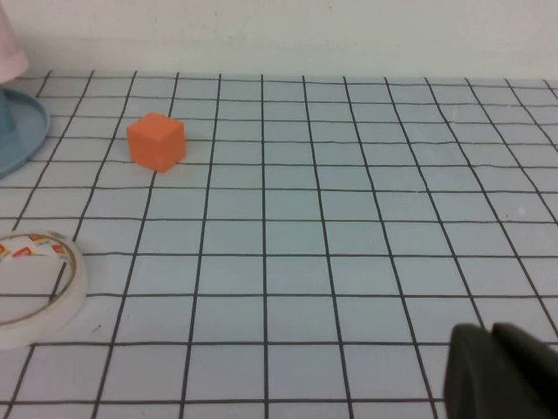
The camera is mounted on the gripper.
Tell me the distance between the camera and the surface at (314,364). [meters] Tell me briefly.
Roughly 0.339 m from the viewpoint.
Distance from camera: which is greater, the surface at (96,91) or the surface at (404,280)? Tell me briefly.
The surface at (96,91).
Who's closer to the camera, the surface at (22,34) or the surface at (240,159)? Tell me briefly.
Going with the surface at (240,159).
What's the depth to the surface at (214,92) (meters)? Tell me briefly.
Close to 0.613 m.
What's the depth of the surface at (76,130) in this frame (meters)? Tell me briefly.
Looks like 0.536 m.
